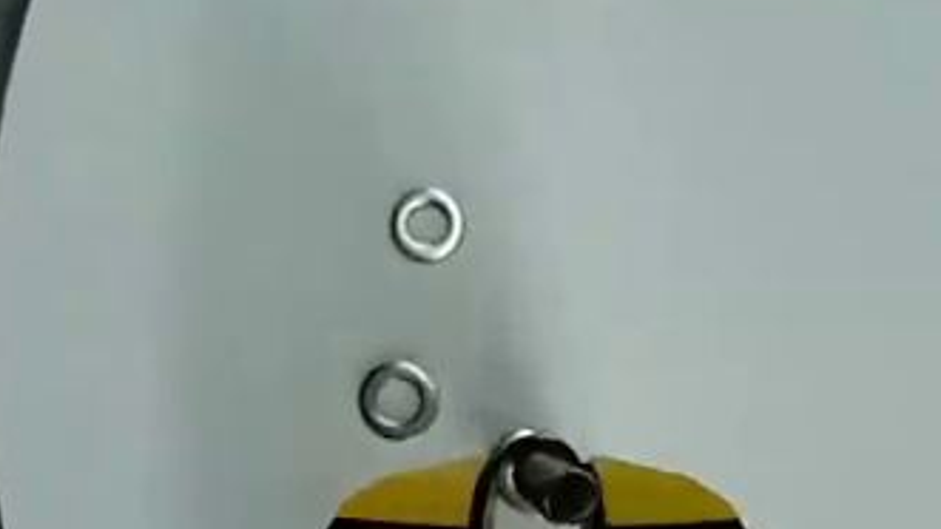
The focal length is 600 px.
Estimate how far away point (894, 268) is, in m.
0.164
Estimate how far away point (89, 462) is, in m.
0.121
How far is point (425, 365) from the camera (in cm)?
14.2
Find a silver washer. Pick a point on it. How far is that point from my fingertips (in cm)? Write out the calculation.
Where the fingertips would meet: at (564, 441), depth ≈ 12.8 cm
Silver washer: at (396, 371), depth ≈ 14.0 cm
Forward = object depth − fingertip depth = 14.0 − 12.8 = 1.2 cm
Right of the fingertips ≈ -4.0 cm
Down from the fingertips ≈ -1.3 cm
Distance = √(forward² + right² + down²) = √(1.2² + (-4.0)² + (-1.3)²) = 4.4 cm
